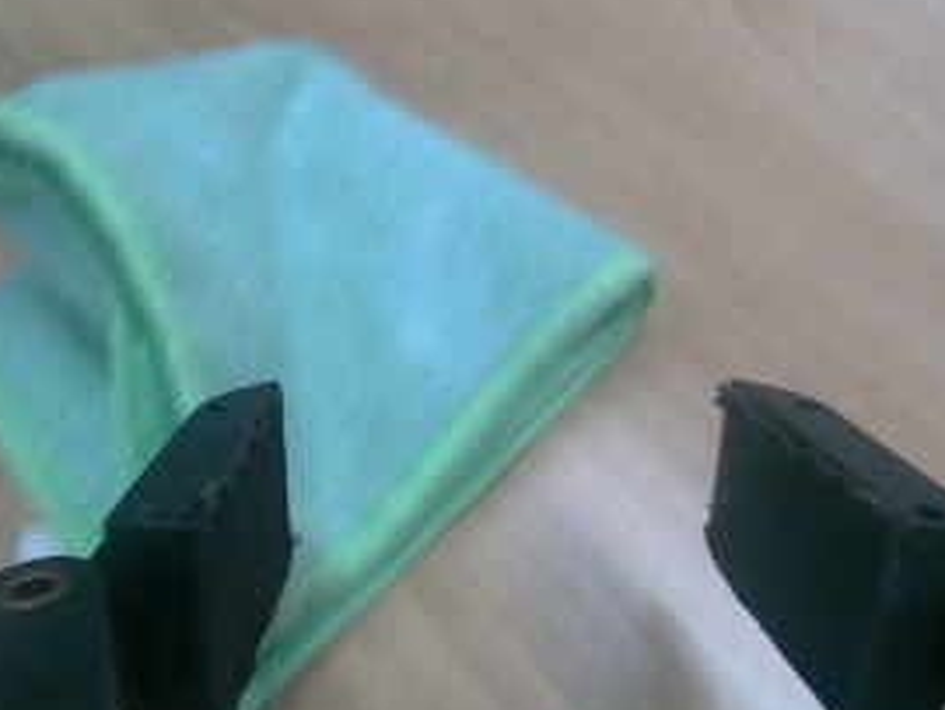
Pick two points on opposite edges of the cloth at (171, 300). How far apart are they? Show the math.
Real span ≈ 12.7 cm
Endpoints: (8, 463), (380, 92)
Span in the image = √((380 − 8)² + (463 − 92)²) = 525 px
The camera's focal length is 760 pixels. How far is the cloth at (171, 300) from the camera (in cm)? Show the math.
Distance from the camera = focal length × real span / span in the image = 760 × 12.7 / 525 = 18.4 cm
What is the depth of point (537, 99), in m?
0.212
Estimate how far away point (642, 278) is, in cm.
15.8
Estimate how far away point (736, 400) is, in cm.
9.3
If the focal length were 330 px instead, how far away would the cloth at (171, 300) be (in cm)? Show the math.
Distance from the camera = focal length × real span / span in the image = 330 × 12.7 / 525 = 8.0 cm
